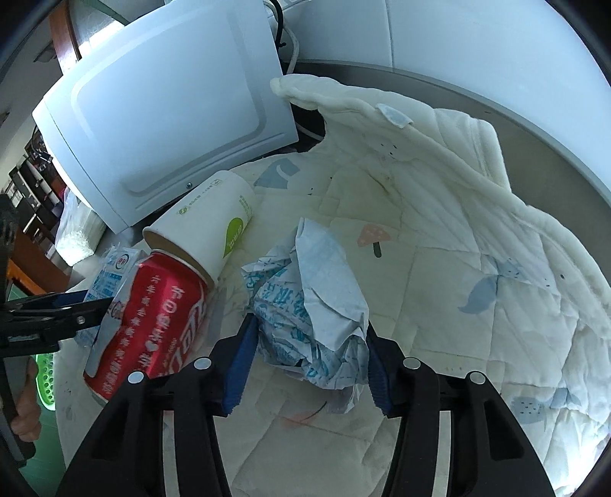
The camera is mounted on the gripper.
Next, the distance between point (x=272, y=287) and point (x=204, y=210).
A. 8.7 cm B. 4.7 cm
A. 8.7 cm
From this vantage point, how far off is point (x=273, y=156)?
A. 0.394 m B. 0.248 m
B. 0.248 m
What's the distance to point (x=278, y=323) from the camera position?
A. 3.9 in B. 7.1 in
A. 3.9 in
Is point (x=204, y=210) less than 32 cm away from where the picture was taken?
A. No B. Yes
B. Yes
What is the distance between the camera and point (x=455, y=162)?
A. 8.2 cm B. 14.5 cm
A. 8.2 cm
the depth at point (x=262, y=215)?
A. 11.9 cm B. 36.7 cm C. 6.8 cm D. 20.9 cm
D. 20.9 cm
